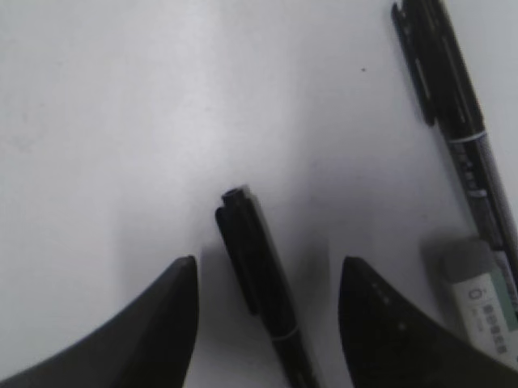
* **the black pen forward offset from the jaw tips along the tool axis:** 0.7 cm
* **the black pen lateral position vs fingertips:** left: 0.3 cm
